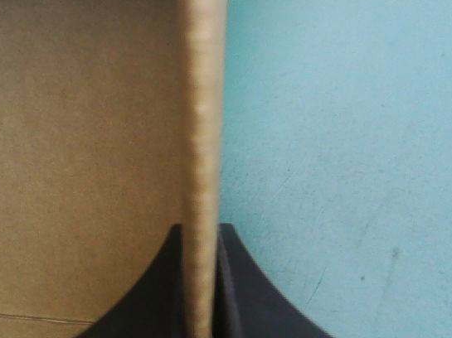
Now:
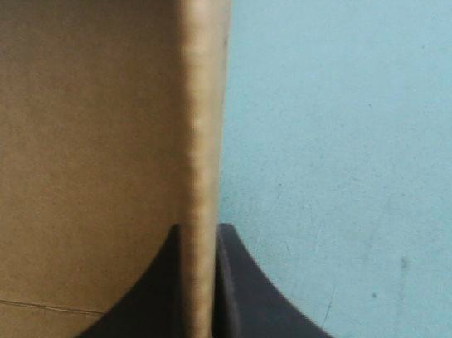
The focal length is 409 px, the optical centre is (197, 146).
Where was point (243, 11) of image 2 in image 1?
[274, 10]
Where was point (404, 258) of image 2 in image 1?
[396, 248]
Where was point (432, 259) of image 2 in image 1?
[423, 252]
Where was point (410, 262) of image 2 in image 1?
[402, 252]
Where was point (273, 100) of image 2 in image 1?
[291, 94]
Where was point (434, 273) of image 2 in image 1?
[423, 265]
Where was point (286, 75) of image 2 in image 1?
[307, 72]
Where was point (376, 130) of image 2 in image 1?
[386, 129]
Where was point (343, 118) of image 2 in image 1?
[356, 115]
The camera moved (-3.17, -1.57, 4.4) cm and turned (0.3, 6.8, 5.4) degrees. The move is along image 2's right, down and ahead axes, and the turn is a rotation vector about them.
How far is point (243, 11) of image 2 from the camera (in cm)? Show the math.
In image 1: (274, 10)
Lens distortion: small
Without the rotation = (274, 10) rotated by (-0.3, -6.8, -5.4) degrees = (212, 10)
Parallax in x = 212 - 243 = -31 px
Pixels from centre = 212 - 197 = 15 px
Depth = (focal length · move right - pixels from centre · move ahead) / parallax = (409 · (-3.17) - 15 · 4.4) / (-31) = (-1296.53 - 66) / (-31) = -1362.53 / (-31) = 44.0 cm
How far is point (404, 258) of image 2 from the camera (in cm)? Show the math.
In image 1: (396, 248)
Lens distortion: small
Without the rotation = (396, 248) rotated by (-0.3, -6.8, -5.4) degrees = (347, 229)
Parallax in x = 347 - 404 = -57 px
Pixels from centre = 347 - 197 = 150 px
Depth = (focal length · move right - pixels from centre · move ahead) / parallax = (409 · (-3.17) - 150 · 4.4) / (-57) = (-1296.53 - 660) / (-57) = -1956.53 / (-57) = 34.3 cm
